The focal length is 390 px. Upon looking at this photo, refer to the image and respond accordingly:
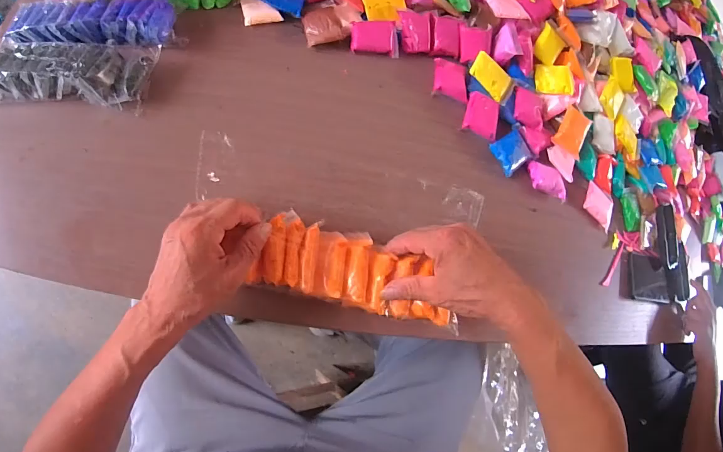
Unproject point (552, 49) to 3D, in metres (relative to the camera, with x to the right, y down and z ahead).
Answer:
(0.299, -0.262, 0.488)

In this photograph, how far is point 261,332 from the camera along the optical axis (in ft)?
3.241

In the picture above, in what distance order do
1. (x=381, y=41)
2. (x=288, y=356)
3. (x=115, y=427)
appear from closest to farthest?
1. (x=115, y=427)
2. (x=381, y=41)
3. (x=288, y=356)

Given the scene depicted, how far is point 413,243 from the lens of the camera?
34.9 cm

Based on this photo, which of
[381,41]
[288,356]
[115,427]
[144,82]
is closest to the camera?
[115,427]

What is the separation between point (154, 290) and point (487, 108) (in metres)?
0.439

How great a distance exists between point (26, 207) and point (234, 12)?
0.369 metres

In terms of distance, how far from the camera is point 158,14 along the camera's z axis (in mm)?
372

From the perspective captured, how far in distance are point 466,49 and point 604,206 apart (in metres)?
0.312

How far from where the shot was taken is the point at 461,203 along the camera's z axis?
1.330 ft

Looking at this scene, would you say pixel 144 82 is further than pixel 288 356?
No

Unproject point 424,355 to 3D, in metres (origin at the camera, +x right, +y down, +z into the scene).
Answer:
(0.101, 0.194, 0.560)

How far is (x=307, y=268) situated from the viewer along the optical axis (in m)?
0.345

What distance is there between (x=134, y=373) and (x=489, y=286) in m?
0.300

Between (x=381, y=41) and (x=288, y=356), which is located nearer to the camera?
(x=381, y=41)

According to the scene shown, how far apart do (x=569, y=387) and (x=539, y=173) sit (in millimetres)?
291

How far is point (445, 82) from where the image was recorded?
1.559 ft

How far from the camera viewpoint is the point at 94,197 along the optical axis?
341 millimetres

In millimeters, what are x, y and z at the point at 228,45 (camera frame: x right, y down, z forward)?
(-160, -232, 430)

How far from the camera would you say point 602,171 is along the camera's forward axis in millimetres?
524

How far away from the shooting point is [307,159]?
1.352 feet

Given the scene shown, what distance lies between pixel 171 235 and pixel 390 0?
40.6 centimetres

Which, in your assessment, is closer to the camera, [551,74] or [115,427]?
[115,427]
